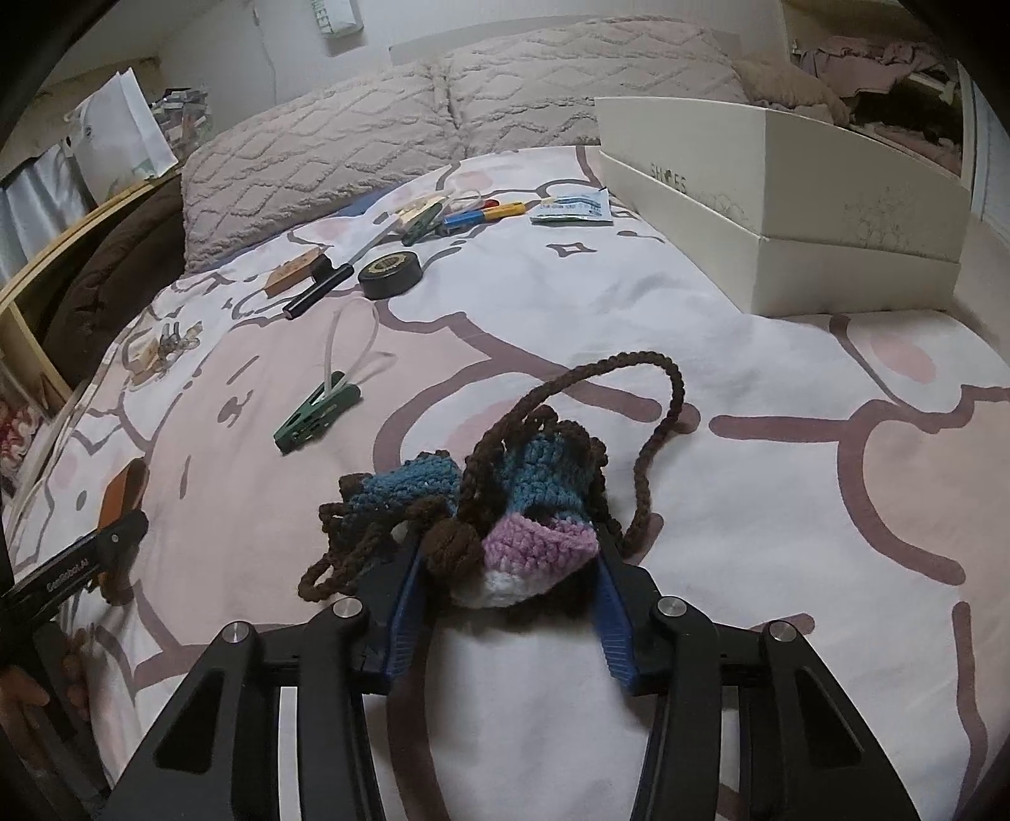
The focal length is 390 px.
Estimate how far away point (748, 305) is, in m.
0.177
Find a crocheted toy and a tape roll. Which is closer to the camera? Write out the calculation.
Crocheted toy: at (510, 525), depth: about 9.3 cm
Tape roll: at (391, 275), depth: about 25.4 cm
Compare the depths: 9.3 < 25.4
Closer to the camera: crocheted toy
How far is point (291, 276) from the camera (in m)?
0.362
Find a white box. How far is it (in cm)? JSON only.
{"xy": [794, 212], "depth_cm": 13.2}
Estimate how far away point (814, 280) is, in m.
0.158
